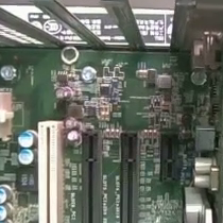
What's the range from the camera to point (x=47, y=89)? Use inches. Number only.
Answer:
9.1
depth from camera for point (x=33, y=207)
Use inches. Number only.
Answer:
9.2
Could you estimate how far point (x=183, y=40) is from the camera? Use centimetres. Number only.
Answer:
18.3
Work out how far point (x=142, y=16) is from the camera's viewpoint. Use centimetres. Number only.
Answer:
13.7
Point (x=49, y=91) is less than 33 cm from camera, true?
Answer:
yes
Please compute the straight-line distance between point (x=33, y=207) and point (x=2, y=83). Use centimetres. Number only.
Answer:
6.8
